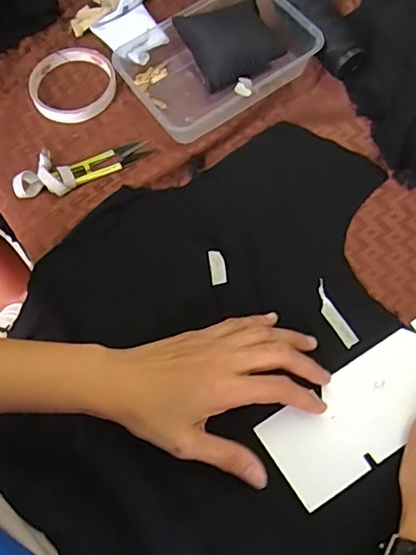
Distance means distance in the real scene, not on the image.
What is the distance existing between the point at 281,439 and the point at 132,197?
243 millimetres

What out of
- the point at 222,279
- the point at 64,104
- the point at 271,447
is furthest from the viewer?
the point at 64,104

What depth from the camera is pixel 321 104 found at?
0.53 m

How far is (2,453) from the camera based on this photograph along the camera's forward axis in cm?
43.8

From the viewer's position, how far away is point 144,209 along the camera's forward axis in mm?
462

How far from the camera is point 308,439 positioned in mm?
402

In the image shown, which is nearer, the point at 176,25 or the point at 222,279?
the point at 222,279

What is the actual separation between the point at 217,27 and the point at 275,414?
1.208 feet

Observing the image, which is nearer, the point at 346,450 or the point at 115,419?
the point at 115,419

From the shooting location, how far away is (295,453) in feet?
1.30

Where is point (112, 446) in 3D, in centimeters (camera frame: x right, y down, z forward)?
(-7.9, 13.9, 42.0)

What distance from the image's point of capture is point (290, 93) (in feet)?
1.73

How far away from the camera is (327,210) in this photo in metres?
0.48

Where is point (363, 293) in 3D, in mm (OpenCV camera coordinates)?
(132, 14, 453)

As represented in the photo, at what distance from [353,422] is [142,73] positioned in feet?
1.25

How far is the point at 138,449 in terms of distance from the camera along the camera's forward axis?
0.42 m

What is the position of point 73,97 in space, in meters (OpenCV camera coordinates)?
(-0.135, -0.180, 0.516)

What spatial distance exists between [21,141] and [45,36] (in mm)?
133

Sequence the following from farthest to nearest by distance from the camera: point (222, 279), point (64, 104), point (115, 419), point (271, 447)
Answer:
point (64, 104) > point (222, 279) > point (271, 447) > point (115, 419)

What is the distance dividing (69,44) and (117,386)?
0.38m

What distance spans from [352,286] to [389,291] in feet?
0.10

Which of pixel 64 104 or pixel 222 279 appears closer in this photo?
pixel 222 279

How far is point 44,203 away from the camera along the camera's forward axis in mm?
463
